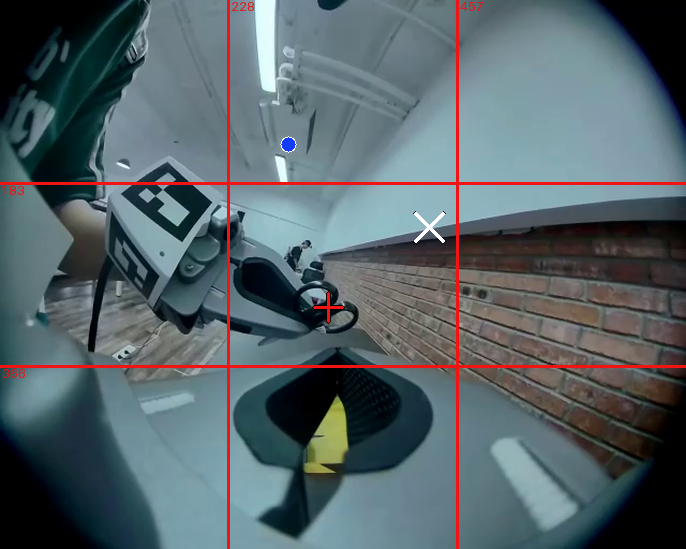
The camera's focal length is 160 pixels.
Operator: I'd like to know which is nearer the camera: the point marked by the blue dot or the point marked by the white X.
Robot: The point marked by the white X
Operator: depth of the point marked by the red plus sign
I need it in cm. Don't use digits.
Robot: Fifteen centimetres
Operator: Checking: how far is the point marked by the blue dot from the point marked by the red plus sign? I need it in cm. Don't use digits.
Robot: Two hundred ninety-six centimetres
